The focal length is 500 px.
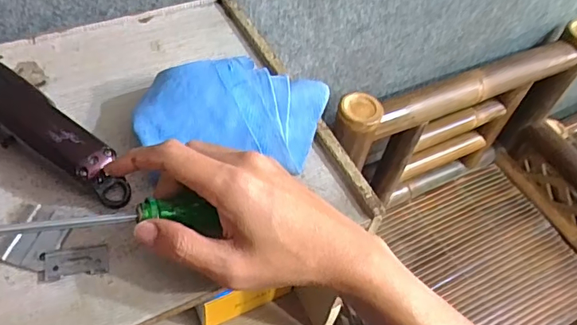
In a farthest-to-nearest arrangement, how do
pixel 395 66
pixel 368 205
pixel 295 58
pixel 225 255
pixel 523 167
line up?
pixel 523 167
pixel 395 66
pixel 295 58
pixel 368 205
pixel 225 255

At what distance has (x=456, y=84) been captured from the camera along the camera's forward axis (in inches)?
33.50

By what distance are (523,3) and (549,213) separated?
1.561 ft

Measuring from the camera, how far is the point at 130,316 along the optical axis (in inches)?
12.89

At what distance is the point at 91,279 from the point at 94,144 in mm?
95

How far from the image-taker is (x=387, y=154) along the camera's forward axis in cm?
96.1

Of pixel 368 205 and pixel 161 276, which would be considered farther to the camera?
pixel 368 205

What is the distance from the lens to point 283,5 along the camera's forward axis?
0.634 m

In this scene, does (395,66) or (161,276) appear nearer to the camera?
(161,276)

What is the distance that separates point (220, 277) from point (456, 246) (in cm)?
84.3

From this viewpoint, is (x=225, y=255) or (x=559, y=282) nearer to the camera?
(x=225, y=255)

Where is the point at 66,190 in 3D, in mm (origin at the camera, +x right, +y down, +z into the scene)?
(-168, 21, 376)

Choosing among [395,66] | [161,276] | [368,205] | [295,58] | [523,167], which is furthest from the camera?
[523,167]

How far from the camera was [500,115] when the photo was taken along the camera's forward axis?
39.43 inches

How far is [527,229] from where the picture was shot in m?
1.084

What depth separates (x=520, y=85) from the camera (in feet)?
3.034

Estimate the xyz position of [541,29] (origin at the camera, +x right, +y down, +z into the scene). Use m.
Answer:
(0.477, -0.251, 0.946)

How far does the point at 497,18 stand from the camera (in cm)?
86.7

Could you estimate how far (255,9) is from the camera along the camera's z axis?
61.8cm

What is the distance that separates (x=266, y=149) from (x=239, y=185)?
3.64 inches

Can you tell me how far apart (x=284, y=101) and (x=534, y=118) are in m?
0.878

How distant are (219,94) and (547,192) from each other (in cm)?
99.5

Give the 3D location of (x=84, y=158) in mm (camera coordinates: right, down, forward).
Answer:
(-145, -3, 354)
